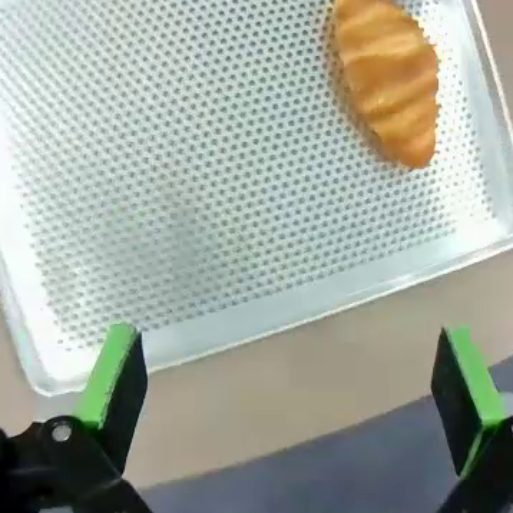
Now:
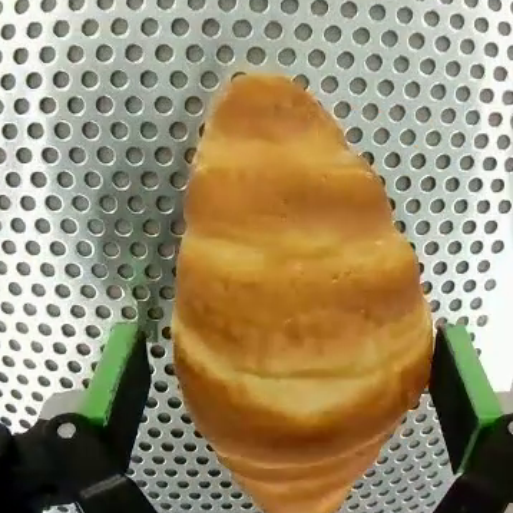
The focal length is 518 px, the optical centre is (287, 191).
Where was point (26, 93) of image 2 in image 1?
[261, 9]
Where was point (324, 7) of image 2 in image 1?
out of view
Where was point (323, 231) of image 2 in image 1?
[384, 2]
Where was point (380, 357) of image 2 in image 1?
[416, 31]
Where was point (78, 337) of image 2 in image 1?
[301, 102]
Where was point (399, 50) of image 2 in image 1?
out of view
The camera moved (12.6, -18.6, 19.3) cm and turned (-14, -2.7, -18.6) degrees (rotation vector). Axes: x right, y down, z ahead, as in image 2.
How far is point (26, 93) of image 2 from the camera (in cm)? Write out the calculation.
Same point in image 1: (261, 9)
Lens distortion: too large to triangulate
Depth by eye ≈ 12.8 cm
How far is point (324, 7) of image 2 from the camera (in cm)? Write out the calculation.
Same point in image 1: out of view, so can't triangulate
Depth by eye ≈ 13.4 cm
